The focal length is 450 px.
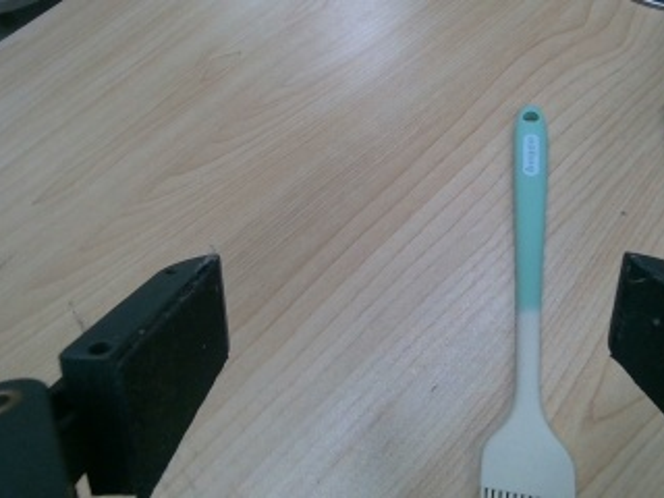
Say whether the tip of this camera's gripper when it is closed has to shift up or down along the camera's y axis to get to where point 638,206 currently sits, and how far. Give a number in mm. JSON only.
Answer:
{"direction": "up", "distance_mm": 25}

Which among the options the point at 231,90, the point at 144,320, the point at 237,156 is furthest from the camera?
the point at 231,90

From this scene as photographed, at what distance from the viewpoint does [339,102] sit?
25.7 centimetres

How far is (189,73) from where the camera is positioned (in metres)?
0.300

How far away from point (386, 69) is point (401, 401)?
7.27 inches

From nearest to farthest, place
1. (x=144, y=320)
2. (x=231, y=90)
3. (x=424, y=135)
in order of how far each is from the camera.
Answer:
(x=144, y=320) < (x=424, y=135) < (x=231, y=90)

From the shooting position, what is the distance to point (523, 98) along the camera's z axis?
226 mm

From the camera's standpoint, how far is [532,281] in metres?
0.178

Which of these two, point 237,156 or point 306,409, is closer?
point 306,409

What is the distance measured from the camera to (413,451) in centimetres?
16.7

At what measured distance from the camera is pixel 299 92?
26.8cm

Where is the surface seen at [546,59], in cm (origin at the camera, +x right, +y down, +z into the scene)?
(11.7, -10.3, 23.4)

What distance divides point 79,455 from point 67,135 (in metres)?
0.291

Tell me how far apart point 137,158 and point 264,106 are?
8.1 cm

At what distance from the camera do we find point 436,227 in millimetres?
207

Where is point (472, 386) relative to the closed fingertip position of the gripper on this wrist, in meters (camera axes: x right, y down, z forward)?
(0.035, 0.048, 0.061)

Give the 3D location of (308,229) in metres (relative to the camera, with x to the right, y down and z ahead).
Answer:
(-0.011, -0.010, 0.224)

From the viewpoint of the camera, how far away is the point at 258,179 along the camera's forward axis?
0.807 feet

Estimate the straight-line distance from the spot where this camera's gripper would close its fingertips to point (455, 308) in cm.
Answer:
8.5

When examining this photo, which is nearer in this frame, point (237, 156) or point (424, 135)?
point (424, 135)

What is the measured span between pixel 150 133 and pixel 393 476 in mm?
236

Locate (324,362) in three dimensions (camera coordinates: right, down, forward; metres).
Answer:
(-0.003, 0.048, 0.192)

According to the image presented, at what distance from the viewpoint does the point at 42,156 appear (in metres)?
0.298

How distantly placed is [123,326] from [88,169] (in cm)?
24.9

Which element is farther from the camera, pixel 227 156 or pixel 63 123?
pixel 63 123

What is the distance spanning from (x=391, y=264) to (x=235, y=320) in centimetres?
7.6

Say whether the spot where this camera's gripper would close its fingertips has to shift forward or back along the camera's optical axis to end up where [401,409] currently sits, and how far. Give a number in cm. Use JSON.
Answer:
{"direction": "forward", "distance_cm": 6.4}
